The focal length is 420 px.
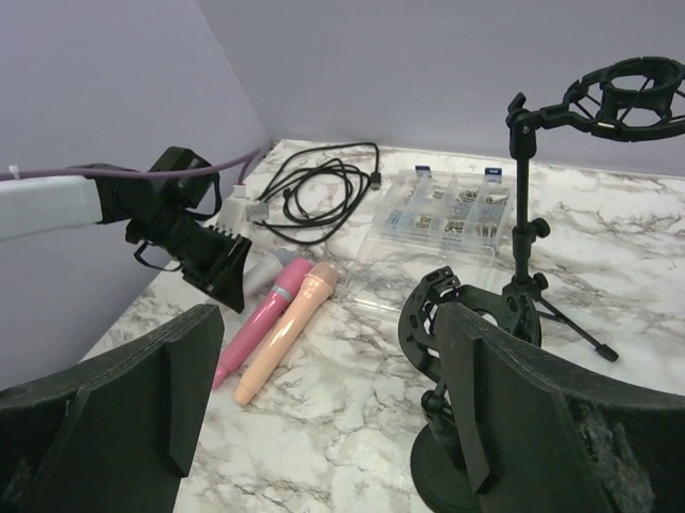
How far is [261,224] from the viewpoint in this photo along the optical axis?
32.12 inches

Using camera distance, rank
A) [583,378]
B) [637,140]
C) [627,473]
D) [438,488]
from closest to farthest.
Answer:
1. [627,473]
2. [583,378]
3. [637,140]
4. [438,488]

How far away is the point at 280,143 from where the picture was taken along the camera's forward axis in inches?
39.60

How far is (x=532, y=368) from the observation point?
8.5cm

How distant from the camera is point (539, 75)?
23.58 inches

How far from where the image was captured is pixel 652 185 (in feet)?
1.968

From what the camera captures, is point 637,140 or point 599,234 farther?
point 599,234

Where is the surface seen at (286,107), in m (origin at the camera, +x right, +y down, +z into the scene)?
(-0.132, -0.339, 0.939)

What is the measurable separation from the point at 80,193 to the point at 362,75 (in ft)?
1.708

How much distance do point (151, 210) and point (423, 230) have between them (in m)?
0.396

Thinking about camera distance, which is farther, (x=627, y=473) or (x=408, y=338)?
(x=408, y=338)

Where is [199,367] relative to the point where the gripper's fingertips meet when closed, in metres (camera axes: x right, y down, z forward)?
(-0.037, 0.013, -0.025)

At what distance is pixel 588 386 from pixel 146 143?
2.880 feet

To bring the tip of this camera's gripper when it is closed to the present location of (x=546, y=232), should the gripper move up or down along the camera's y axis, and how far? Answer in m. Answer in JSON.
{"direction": "up", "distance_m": 0.047}

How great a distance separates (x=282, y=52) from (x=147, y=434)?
0.853 metres

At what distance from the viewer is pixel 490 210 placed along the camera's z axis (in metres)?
0.645

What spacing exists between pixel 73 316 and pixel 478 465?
840mm

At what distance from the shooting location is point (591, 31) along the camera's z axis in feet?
1.720

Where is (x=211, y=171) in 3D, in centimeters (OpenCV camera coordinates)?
(-17.8, -11.6, 55.6)

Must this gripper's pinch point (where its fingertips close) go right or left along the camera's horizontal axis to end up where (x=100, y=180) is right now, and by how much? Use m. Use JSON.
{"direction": "left", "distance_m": 0.262}

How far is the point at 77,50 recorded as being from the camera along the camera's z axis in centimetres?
67.8

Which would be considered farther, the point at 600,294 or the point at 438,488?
the point at 600,294

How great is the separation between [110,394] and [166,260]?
0.865 meters

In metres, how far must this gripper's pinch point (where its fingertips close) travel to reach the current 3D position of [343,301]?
0.494

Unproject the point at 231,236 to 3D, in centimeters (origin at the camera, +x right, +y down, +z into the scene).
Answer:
(-16.3, -3.2, 60.1)

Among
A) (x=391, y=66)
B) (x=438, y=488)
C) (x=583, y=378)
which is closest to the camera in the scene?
(x=583, y=378)

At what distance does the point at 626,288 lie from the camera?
20.32 inches
